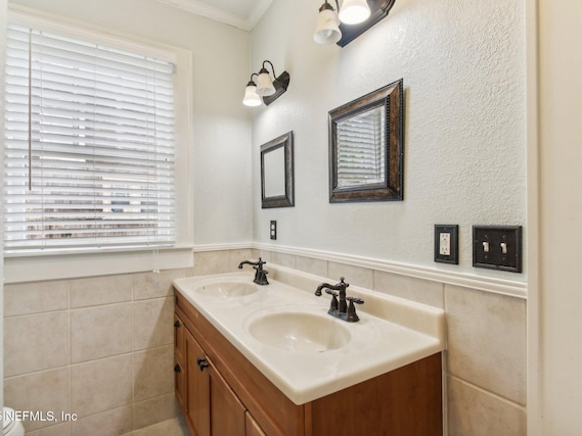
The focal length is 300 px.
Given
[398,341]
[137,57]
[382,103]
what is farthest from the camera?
[137,57]

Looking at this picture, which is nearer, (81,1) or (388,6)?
(388,6)

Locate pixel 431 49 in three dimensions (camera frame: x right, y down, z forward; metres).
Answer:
(0.46, -0.56, 0.98)

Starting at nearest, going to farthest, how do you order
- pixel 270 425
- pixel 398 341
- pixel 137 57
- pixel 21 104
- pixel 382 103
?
pixel 270 425
pixel 398 341
pixel 382 103
pixel 21 104
pixel 137 57

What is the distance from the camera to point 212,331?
1249mm

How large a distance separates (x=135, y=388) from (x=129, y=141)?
1.49 meters

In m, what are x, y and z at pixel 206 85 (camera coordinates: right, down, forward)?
(-0.58, -0.91, 2.04)

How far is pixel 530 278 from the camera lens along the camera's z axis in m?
0.74

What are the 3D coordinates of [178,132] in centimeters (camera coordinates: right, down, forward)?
(-73, -56, 193)

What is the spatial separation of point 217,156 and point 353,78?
113cm

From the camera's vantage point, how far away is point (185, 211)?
6.37 ft

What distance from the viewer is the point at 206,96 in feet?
6.68

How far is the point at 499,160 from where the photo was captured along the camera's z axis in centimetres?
82

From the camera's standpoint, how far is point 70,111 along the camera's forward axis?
1639 mm

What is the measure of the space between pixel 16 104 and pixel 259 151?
1314 mm

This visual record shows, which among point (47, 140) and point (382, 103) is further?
point (47, 140)

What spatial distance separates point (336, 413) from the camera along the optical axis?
2.44 feet

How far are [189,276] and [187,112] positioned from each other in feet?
3.52

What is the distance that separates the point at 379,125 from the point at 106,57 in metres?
1.64

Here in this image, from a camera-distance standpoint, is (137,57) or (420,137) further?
(137,57)

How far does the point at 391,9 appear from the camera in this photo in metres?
1.12

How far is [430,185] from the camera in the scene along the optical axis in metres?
1.00

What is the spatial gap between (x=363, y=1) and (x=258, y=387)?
52.2 inches
